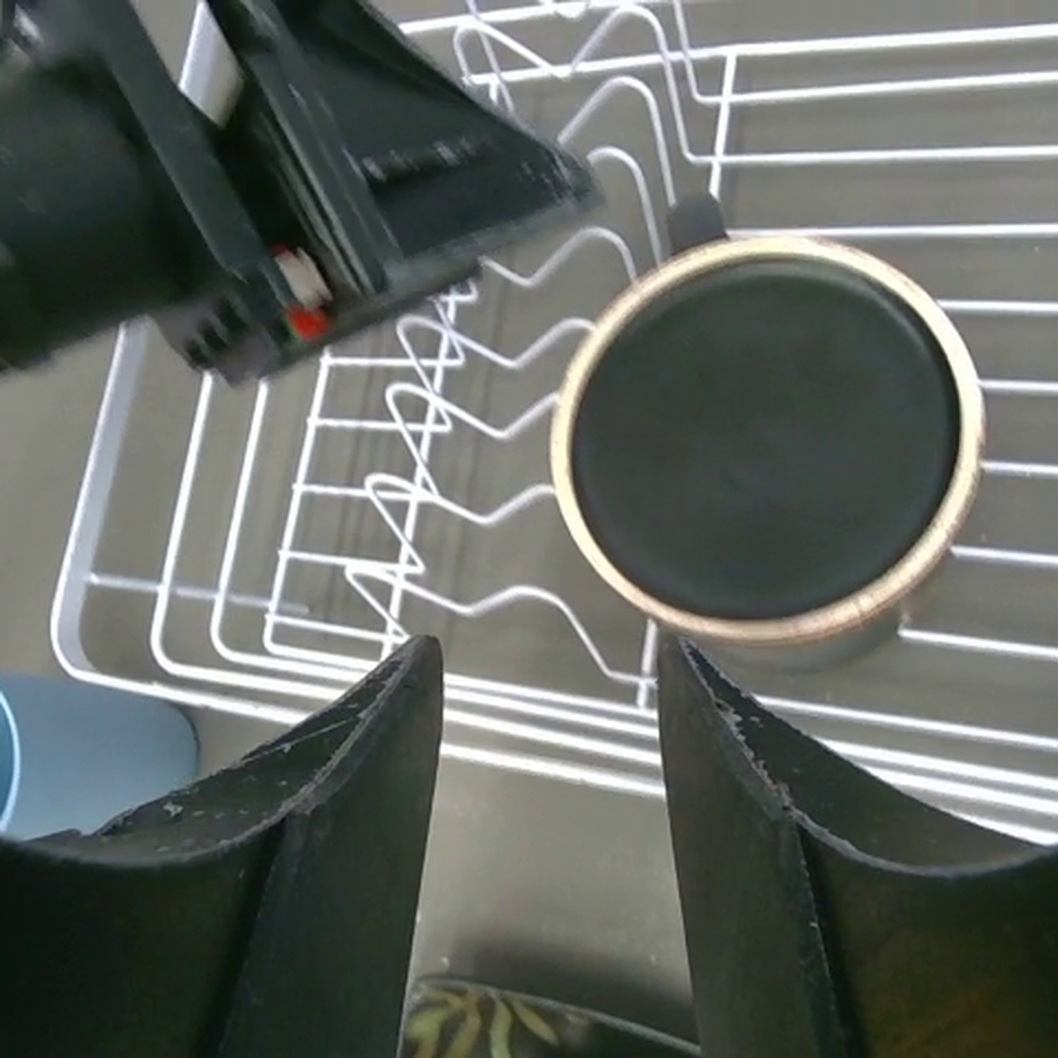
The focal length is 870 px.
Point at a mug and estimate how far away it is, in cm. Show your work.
Position in the image: (770, 419)
Edges: (576, 355), (960, 528)
Size in the image = sqrt((960 - 576)**2 + (528 - 355)**2) = 421 px
True size ~ 10.2 cm
Depth = focal length * true size / size in the image = 870 * 10.2 / 421 = 21.1 cm
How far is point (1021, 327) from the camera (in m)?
0.317
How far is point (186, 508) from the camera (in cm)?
42.9
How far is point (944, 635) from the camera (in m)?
0.305
